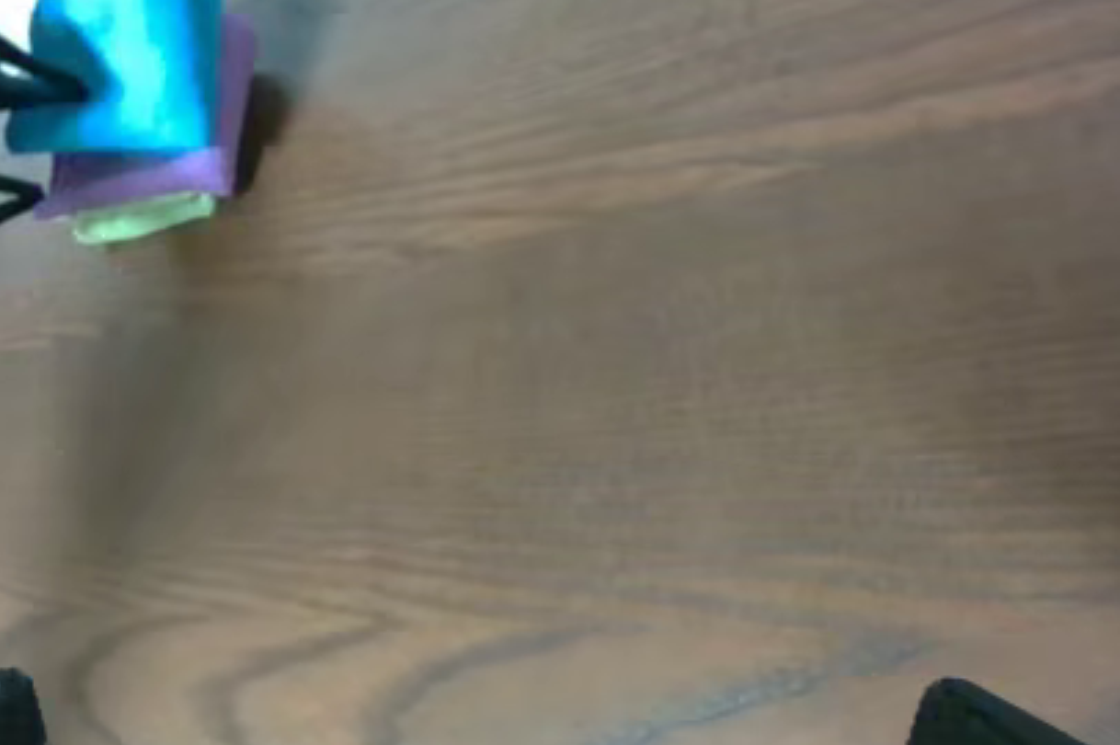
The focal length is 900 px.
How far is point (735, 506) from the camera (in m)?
0.305
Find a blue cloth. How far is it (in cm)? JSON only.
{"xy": [128, 12], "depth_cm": 49.8}
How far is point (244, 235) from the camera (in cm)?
54.1
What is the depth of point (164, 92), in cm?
50.4
